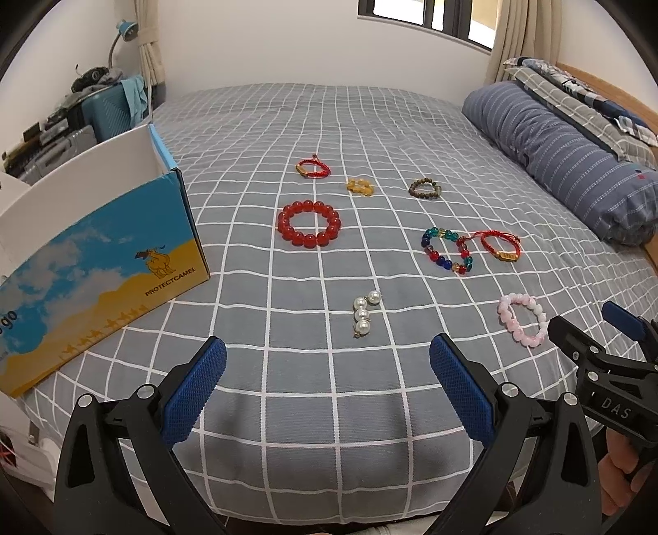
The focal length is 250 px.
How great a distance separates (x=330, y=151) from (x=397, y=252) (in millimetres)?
316

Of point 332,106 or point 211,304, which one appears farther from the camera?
point 332,106

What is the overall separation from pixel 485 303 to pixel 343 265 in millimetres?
154

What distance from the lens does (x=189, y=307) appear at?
0.665 ft

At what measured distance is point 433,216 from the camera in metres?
0.317

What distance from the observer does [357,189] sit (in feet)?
1.129

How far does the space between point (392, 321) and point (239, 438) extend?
0.495 feet

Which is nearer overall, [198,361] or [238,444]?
[198,361]

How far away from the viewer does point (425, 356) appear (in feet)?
0.591

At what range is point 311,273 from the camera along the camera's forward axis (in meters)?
0.240

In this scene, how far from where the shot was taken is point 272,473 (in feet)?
0.399

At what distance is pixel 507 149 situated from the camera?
67.5 cm

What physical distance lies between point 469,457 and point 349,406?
101 mm

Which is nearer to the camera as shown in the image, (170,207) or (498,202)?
(170,207)

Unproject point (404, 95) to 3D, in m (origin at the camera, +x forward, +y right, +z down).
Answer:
(0.898, 0.346, -0.784)

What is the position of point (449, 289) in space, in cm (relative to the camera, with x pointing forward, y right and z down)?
(23.3, 12.2, 1.9)

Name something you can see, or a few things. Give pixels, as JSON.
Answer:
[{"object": "short pearl string", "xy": [362, 314]}, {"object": "big red bead bracelet", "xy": [309, 222]}]

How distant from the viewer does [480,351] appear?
0.601 ft
